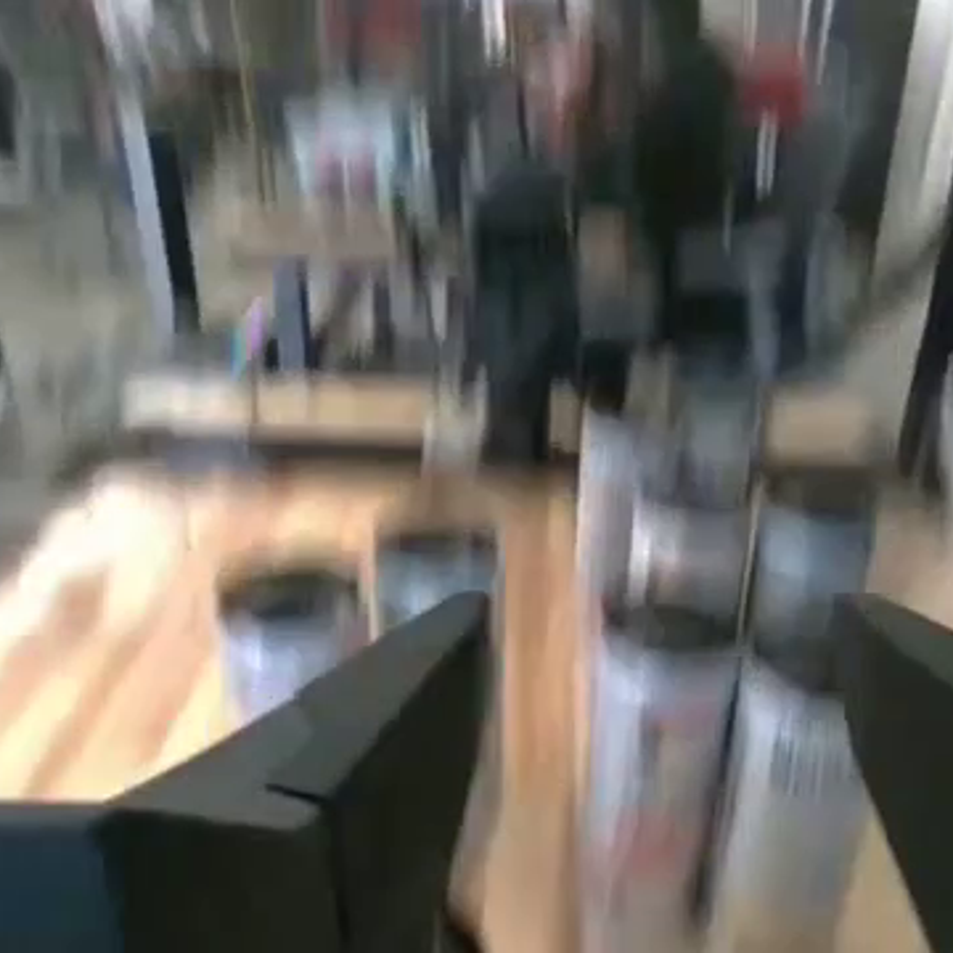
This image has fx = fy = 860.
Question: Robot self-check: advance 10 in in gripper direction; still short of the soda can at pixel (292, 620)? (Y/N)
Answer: N

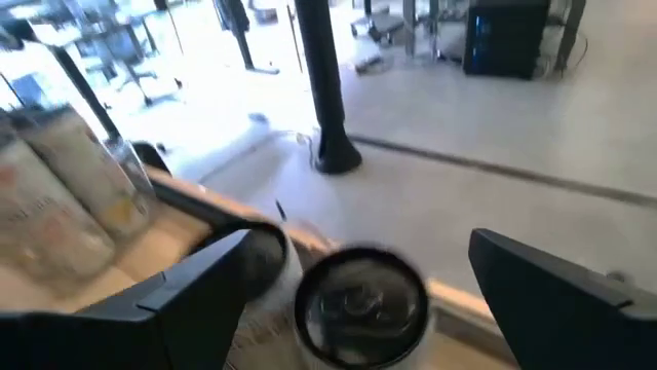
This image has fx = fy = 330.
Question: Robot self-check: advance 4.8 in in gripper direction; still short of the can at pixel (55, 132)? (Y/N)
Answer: Y

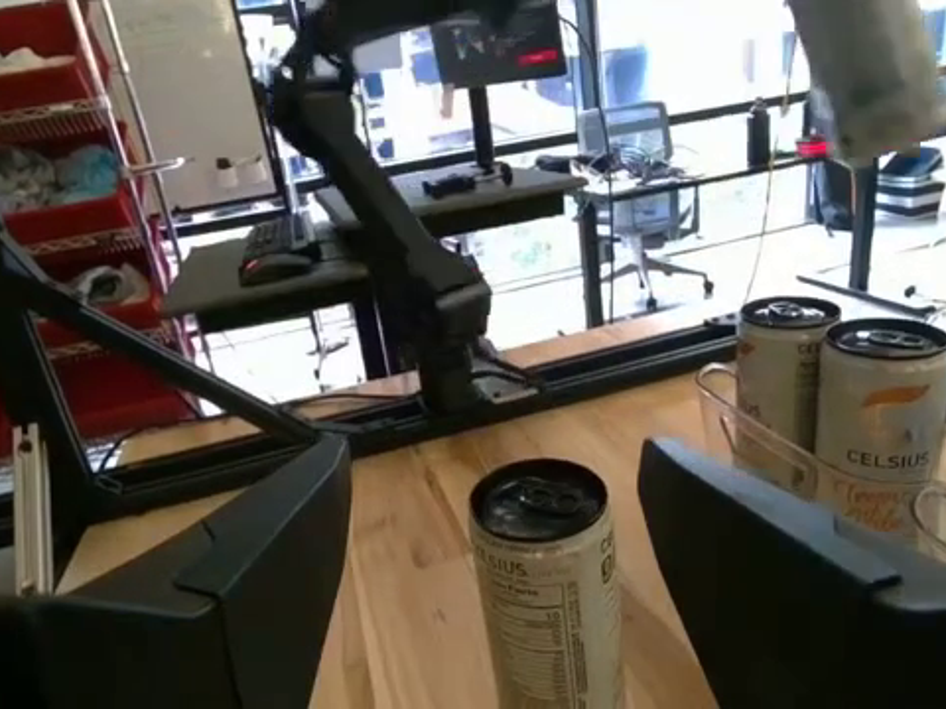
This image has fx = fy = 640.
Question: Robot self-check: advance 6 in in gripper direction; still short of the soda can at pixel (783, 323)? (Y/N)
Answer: Y

